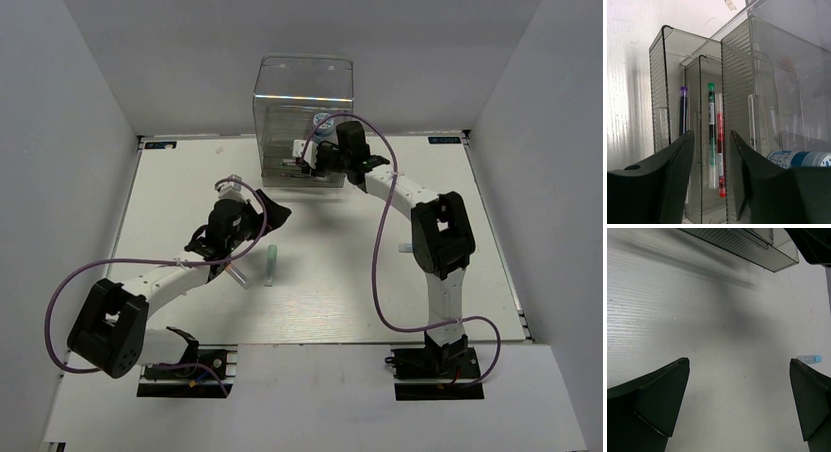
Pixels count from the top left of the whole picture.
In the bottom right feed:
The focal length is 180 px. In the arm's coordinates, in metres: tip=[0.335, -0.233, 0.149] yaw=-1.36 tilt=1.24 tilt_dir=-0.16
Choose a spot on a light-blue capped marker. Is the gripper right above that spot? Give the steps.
Light-blue capped marker: at (810, 360)
Where the gripper would land: (666, 367)
Error right in the image ≈ 0.385 m
Error up in the image ≈ 0.036 m
Image right, in the arm's axes = (cos(yaw), sin(yaw)) = (cos(-1.36), sin(-1.36)) = (0.209, -0.978)
Image up, in the arm's axes = (-sin(yaw), cos(yaw)) = (0.978, 0.209)
Move = error right × image right + error up × image up = 0.385 × (0.209, -0.978) + 0.036 × (0.978, 0.209) = (0.116, -0.369) m
New position = tip + move = (0.335, -0.233) + (0.116, -0.369) = (0.451, -0.602) m
Length of the move = √(0.116² + (-0.369)²) = 0.387 m
Lined up (within 0.02 m)? 0.387 ≥ 0.02, so no
